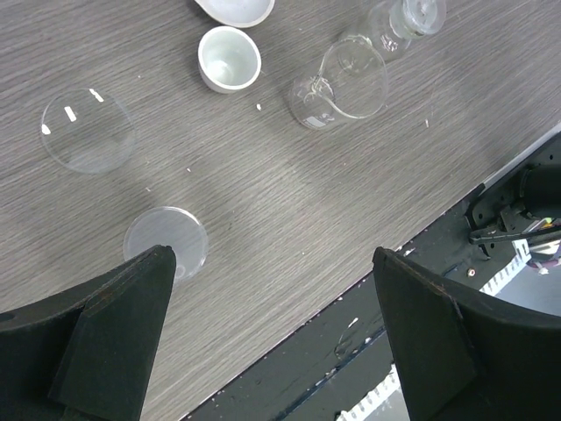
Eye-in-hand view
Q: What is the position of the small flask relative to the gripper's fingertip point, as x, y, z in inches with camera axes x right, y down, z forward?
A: (3.5, -6.3, 4.1)
